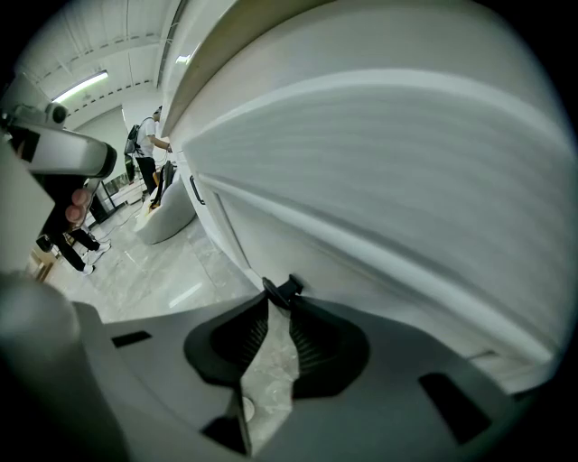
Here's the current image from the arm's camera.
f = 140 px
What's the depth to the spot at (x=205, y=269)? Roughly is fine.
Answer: About 31 inches
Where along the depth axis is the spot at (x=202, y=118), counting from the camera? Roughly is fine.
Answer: About 7 inches
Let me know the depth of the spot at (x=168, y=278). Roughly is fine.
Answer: About 30 inches
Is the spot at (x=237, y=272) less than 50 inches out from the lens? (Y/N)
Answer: Y
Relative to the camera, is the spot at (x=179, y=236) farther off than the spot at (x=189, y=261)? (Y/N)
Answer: Y
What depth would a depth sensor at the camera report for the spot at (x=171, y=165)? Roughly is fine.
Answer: About 39 inches
